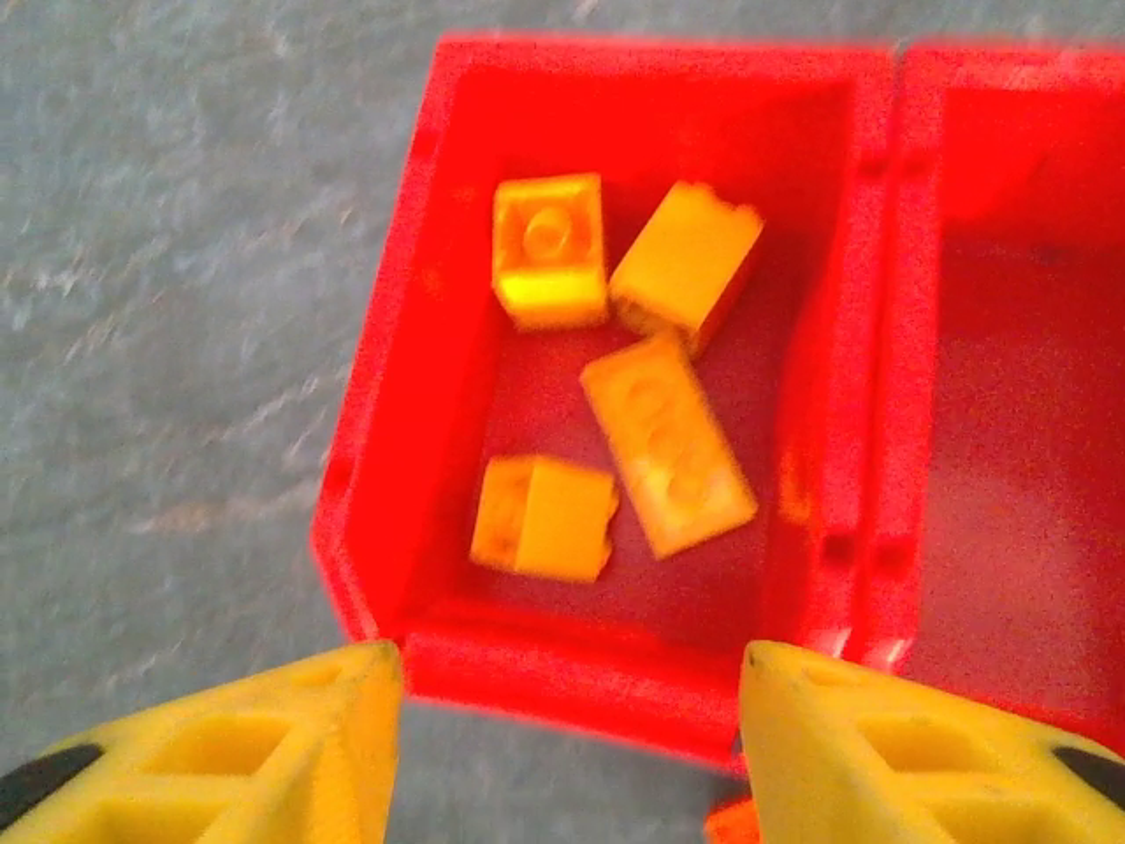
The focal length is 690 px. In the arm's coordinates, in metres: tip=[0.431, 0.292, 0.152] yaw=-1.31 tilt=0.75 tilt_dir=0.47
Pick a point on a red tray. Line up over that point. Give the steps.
Red tray: at (626, 658)
Going straight down, the gripper lands at: (648, 640)
Gap right in the image ≈ -0.005 m
Gap up in the image ≈ -0.004 m
Image right, in the arm's axes = (cos(yaw), sin(yaw)) = (cos(-1.31), sin(-1.31)) = (0.258, -0.966)
Image up, in the arm's axes = (-sin(yaw), cos(yaw)) = (0.966, 0.258)
Move = gap right · image right + gap up · image up = -0.005 · (0.258, -0.966) + (-0.004) · (0.966, 0.258) = (-0.005, 0.004) m
Target = tip + move = (0.431, 0.292) + (-0.005, 0.004) = (0.426, 0.296) m
Distance to move = √((-0.005)² + 0.004²) = 0.006 m
Lined up to begin with (within 0.02 m)? 0.006 < 0.02, so yes
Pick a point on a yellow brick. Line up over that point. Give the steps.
Yellow brick: at (689, 491)
Going straight down, the gripper lands at: (648, 640)
Gap right in the image ≈ 0.014 m
Gap up in the image ≈ 0.044 m
Image right, in the arm's axes = (cos(yaw), sin(yaw)) = (cos(-1.31), sin(-1.31)) = (0.258, -0.966)
Image up, in the arm's axes = (-sin(yaw), cos(yaw)) = (0.966, 0.258)
Move = gap right · image right + gap up · image up = 0.014 · (0.258, -0.966) + 0.044 · (0.966, 0.258) = (0.046, -0.002) m
Target = tip + move = (0.431, 0.292) + (0.046, -0.002) = (0.477, 0.290) m
Distance to move = √(0.046² + (-0.002)²) = 0.046 m
Lined up to begin with (within 0.02 m)? 0.046 ≥ 0.02, so no
